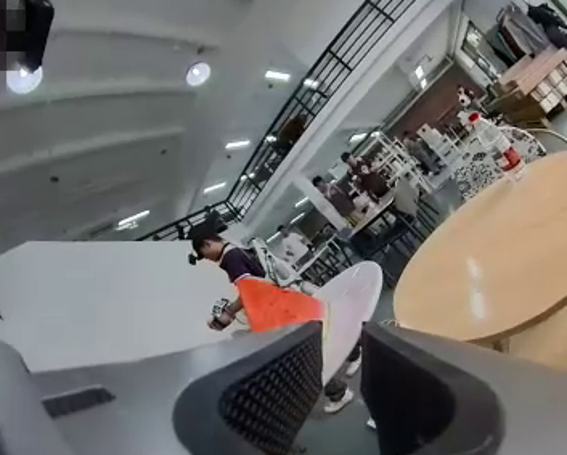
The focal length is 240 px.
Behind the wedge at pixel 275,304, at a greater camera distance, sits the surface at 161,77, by 4.01 m.
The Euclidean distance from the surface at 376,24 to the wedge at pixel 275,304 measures 4.94 m.
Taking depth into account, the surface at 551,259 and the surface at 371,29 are 4.83 m apart.
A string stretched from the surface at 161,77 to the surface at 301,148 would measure 3.14 m.
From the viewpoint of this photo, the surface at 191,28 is 3.65 m away.
